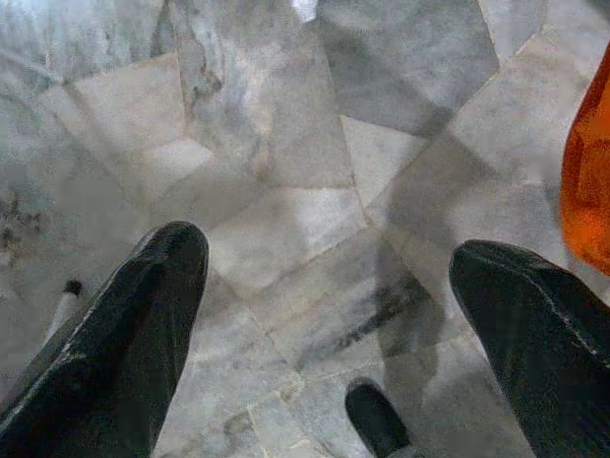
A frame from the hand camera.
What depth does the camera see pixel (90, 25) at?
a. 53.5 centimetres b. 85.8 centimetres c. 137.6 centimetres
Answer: b
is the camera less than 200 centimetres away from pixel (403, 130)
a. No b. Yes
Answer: b
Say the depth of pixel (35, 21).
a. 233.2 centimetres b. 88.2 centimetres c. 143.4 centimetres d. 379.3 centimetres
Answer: b
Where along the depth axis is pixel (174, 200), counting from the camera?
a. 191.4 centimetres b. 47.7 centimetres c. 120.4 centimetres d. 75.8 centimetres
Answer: d
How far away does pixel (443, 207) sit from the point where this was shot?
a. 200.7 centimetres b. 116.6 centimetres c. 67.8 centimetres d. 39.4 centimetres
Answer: c
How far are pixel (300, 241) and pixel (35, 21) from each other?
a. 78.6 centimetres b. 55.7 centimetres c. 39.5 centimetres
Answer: a
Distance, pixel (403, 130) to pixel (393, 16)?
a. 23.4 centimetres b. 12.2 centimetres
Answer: a
